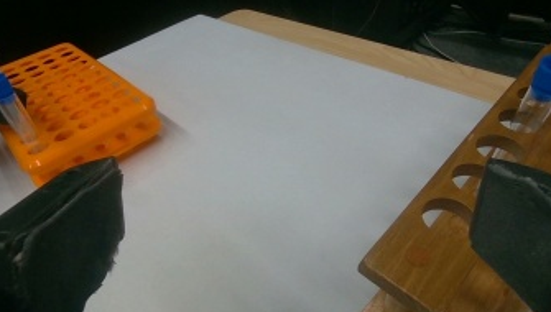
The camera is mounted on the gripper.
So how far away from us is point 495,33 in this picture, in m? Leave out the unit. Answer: 1.488
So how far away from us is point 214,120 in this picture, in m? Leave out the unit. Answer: 0.384
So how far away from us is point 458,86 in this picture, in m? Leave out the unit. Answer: 0.426
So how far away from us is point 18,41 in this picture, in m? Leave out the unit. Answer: 0.873
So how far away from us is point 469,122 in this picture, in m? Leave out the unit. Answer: 0.343
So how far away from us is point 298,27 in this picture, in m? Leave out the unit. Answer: 0.601
